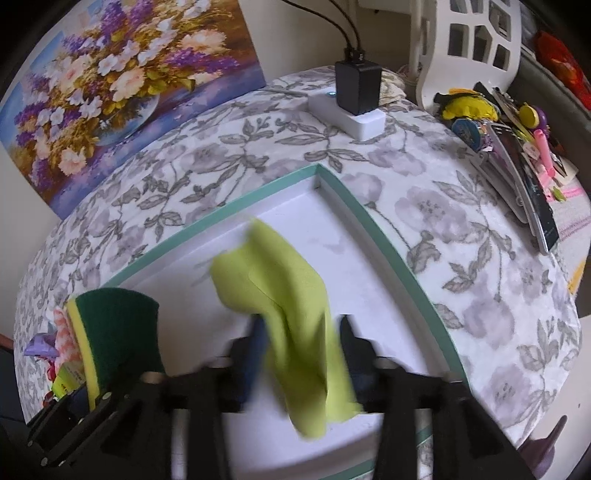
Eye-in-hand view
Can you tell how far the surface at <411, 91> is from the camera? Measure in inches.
11.3 inches
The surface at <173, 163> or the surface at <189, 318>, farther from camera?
The surface at <173, 163>
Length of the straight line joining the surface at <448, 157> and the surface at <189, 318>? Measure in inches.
13.5 inches
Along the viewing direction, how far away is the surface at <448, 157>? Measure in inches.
8.7 inches
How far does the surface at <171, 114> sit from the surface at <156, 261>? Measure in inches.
12.9 inches
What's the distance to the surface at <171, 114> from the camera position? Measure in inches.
12.6 inches
